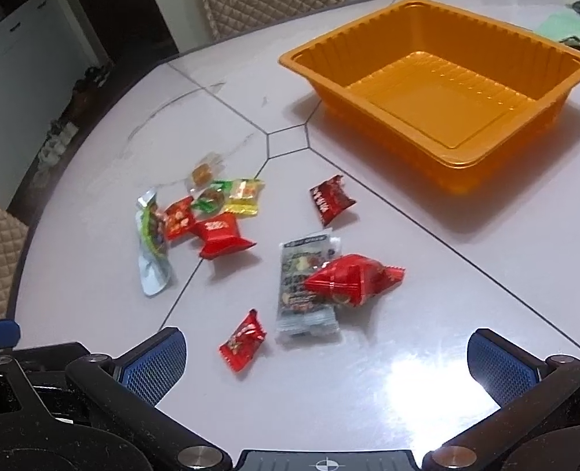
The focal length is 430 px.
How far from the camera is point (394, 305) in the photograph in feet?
0.995

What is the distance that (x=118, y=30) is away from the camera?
112.21 inches

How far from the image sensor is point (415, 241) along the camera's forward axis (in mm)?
333

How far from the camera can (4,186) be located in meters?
2.002

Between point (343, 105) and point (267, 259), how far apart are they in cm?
17.4

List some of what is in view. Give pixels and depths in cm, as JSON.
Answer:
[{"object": "small red candy", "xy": [242, 342], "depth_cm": 30.4}, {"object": "orange tray", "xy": [444, 88], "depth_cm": 44.5}]

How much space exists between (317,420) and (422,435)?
0.069 m

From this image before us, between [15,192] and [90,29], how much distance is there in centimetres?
152.8

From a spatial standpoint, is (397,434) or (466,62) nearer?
(397,434)

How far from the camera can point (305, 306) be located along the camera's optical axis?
298 millimetres

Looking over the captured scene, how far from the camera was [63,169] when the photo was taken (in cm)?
60.9

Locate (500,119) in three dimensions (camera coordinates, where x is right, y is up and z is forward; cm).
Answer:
(21.1, 11.8, 38.8)

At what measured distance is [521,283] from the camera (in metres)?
0.279

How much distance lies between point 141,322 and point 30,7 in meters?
2.945

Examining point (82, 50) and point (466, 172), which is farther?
point (82, 50)

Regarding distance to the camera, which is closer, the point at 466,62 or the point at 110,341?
the point at 110,341

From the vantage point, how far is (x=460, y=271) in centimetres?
30.2

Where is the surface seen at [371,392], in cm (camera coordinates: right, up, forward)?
(5.2, -10.3, 26.8)
